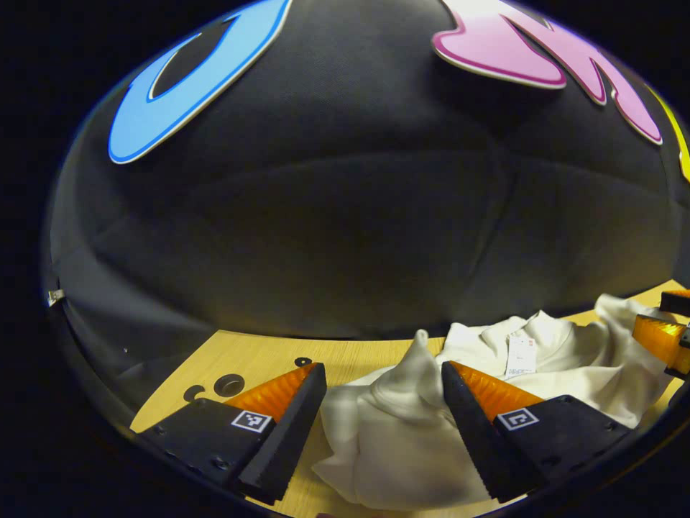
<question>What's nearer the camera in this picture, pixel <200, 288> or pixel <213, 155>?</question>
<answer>pixel <213, 155></answer>
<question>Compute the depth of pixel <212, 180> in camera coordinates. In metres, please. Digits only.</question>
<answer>0.163</answer>
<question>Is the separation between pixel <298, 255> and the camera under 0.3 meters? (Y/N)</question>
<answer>Y</answer>
